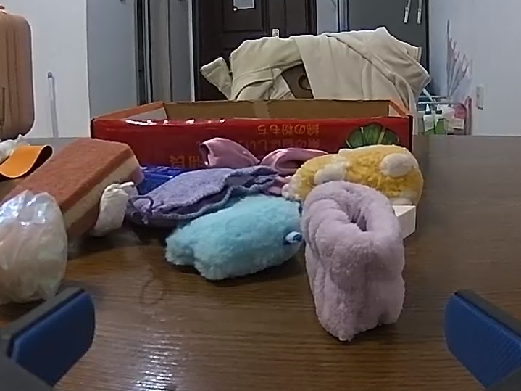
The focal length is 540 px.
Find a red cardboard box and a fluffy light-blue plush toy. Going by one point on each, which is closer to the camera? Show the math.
Red cardboard box: pixel (163, 132), depth ≈ 53.0 cm
Fluffy light-blue plush toy: pixel (256, 233), depth ≈ 31.2 cm
Compare the depths: 31.2 < 53.0
Answer: fluffy light-blue plush toy
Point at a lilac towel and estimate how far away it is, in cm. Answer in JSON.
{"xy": [352, 233], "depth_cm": 23.2}
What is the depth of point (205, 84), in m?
5.100
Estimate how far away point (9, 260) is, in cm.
25.2
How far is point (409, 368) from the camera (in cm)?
21.3
